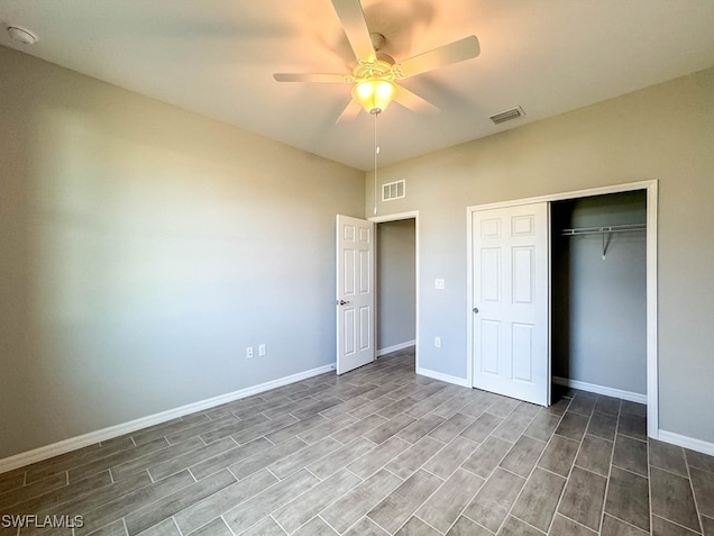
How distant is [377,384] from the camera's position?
360 centimetres

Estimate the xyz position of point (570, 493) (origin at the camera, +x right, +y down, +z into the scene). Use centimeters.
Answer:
(134, 141, 186)

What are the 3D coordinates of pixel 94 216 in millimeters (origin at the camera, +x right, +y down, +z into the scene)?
(-2124, -419, 2392)

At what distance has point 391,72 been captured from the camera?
5.97ft

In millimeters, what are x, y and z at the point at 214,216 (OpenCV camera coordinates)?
(-1469, -535, 3054)

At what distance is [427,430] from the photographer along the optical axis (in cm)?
258

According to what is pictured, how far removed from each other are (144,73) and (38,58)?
68 cm

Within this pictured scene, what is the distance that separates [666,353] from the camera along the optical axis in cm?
240

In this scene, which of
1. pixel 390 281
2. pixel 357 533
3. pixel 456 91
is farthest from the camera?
pixel 390 281

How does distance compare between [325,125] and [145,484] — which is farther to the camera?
[325,125]

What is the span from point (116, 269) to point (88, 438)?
1.36 m

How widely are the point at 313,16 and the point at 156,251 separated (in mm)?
2271

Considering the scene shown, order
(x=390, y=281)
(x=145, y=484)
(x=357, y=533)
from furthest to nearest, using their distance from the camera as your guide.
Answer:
(x=390, y=281) → (x=145, y=484) → (x=357, y=533)

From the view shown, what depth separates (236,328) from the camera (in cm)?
320

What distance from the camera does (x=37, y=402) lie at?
2172mm

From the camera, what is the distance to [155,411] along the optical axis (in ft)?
8.82

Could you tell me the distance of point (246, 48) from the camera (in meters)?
2.06

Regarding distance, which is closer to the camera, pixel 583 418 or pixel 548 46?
pixel 548 46

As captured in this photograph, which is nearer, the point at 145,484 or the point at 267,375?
the point at 145,484

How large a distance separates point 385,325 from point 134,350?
342cm

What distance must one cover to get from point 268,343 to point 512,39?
3502 millimetres

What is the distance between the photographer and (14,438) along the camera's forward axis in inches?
82.2

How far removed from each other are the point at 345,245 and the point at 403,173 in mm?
1319
